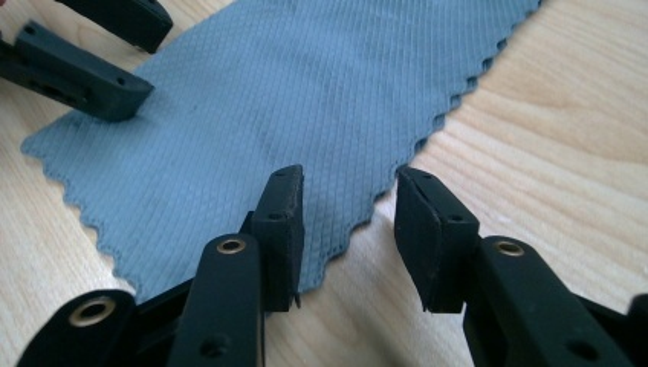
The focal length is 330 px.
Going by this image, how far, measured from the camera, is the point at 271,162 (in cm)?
11.0

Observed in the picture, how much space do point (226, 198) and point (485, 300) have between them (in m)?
0.075

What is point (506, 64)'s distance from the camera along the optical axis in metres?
0.150

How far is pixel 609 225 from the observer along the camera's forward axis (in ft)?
0.365

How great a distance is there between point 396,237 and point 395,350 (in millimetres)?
33

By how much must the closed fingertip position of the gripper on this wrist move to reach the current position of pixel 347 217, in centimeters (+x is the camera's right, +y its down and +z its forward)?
(-0.1, 0.5, 0.2)

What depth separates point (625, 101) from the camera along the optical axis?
0.138 meters

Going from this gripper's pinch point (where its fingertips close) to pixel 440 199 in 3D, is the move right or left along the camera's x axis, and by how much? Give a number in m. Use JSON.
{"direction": "right", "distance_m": 0.018}

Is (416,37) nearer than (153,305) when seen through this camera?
No

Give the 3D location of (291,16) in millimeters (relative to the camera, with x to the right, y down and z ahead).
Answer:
(-16, -84, 166)

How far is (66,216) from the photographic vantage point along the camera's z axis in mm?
118

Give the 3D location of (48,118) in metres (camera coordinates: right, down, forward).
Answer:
(-0.118, -0.028, 0.141)

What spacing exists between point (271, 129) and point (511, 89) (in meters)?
0.104

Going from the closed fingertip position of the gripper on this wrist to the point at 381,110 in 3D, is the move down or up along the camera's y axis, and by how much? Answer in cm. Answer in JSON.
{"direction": "up", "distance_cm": 3.6}

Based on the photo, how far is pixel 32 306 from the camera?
0.103 metres

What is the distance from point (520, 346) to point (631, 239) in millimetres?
94

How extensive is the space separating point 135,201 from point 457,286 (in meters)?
0.094

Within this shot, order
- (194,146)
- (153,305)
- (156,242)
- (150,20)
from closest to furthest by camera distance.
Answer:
(153,305)
(156,242)
(194,146)
(150,20)

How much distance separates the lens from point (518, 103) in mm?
139

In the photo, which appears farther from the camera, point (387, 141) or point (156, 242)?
point (387, 141)

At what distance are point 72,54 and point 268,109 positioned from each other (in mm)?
67

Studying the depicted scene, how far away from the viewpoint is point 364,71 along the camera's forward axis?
0.146 metres

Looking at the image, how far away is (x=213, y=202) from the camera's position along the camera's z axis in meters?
0.102

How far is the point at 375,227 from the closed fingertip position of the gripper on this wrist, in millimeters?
12

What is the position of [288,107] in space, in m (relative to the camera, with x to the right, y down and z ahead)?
(-0.014, -0.031, 0.135)

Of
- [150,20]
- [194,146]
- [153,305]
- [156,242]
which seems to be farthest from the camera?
[150,20]
